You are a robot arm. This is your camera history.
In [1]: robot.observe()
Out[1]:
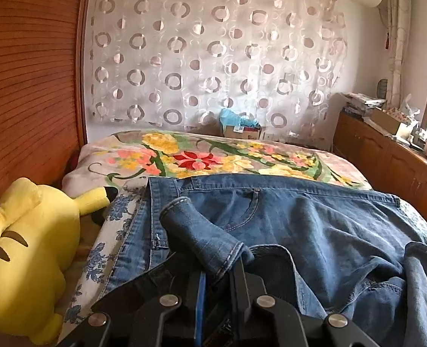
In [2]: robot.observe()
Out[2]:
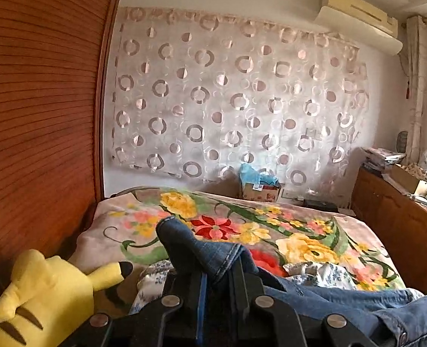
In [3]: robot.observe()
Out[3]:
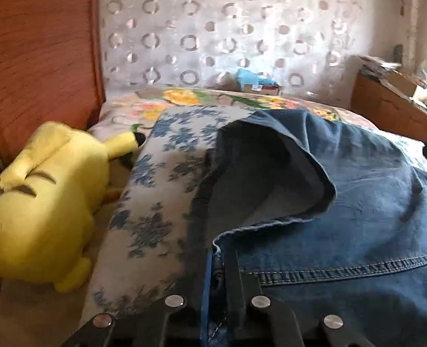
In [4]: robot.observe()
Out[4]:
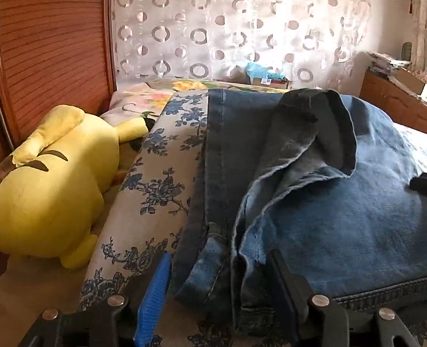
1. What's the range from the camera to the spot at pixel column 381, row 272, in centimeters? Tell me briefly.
10.3 cm, roughly.
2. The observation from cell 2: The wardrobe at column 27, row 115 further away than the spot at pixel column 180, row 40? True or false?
False.
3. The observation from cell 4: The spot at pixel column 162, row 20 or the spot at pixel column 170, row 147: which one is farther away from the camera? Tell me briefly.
The spot at pixel column 162, row 20, I'd say.
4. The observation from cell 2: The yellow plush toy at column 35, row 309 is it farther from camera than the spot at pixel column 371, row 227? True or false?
False.
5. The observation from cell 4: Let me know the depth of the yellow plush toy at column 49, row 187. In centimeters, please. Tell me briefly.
Roughly 28.9 cm.
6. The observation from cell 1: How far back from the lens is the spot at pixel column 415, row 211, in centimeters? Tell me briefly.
Looks like 40.7 cm.
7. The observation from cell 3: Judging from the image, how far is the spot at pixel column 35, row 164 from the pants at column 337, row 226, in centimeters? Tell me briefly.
46.3 cm
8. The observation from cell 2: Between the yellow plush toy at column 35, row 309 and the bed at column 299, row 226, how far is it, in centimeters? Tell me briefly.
~117.0 cm
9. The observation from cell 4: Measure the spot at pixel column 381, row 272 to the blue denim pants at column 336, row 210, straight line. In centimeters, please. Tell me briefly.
Estimated: 5.2 cm.
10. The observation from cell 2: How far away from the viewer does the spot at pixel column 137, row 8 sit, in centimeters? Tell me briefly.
It's about 155.2 cm away.
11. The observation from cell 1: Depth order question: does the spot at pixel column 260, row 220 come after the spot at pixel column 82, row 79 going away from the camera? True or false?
False.
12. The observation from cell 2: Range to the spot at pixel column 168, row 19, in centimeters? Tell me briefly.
The spot at pixel column 168, row 19 sits about 159.7 cm away.
